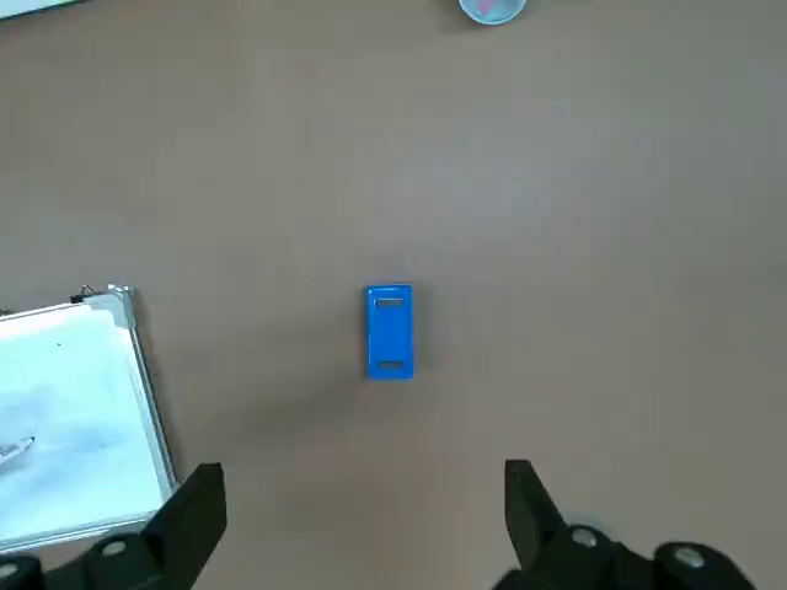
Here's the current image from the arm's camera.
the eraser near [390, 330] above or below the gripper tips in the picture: above
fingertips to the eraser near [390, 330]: 38.6 cm
